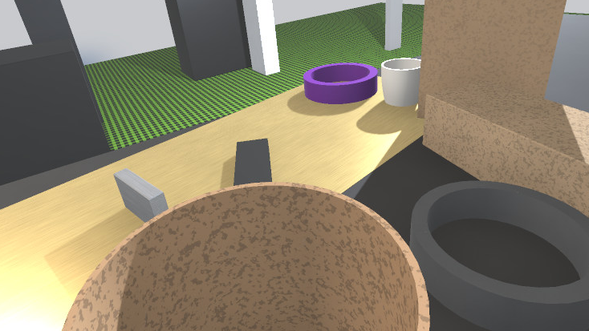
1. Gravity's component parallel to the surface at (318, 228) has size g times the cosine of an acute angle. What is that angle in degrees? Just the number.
3
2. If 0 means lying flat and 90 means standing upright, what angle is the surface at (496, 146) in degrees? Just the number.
90
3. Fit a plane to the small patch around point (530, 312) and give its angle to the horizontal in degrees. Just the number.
90
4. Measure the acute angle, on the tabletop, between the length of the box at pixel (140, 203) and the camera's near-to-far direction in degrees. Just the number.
45
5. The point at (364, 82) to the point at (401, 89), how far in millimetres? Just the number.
48
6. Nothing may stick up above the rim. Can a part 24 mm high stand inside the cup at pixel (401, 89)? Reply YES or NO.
YES.
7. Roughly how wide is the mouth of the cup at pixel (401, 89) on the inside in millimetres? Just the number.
43
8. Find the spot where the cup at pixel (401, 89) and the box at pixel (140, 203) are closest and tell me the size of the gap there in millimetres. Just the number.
272
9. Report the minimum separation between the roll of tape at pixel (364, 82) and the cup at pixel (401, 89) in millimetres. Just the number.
14
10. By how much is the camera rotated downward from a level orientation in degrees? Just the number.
31
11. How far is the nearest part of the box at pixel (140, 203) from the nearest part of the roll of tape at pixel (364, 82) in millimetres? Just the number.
243
